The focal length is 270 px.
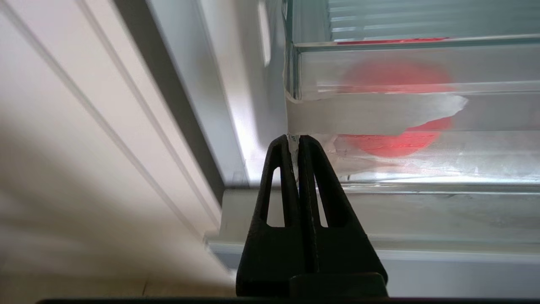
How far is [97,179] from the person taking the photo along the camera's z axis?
1.090ft

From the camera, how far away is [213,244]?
10.18 inches

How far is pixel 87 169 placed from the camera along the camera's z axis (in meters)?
0.312

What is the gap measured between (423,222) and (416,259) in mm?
30

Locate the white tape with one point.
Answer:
[371, 116]

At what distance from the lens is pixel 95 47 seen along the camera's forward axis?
0.634ft

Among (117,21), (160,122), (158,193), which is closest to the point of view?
(117,21)

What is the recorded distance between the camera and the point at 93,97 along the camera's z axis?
9.01 inches

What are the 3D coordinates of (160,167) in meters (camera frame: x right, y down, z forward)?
(-0.123, 0.020, 0.307)

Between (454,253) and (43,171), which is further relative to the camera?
(43,171)

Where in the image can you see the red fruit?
[397, 80]

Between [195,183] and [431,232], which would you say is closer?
[431,232]

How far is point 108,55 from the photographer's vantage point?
0.648 ft

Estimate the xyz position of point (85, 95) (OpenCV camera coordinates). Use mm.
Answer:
(-152, -44, 227)

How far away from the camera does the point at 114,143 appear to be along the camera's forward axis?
0.275 metres

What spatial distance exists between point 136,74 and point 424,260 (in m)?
0.271

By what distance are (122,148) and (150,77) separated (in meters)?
0.106

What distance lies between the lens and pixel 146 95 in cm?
22.7
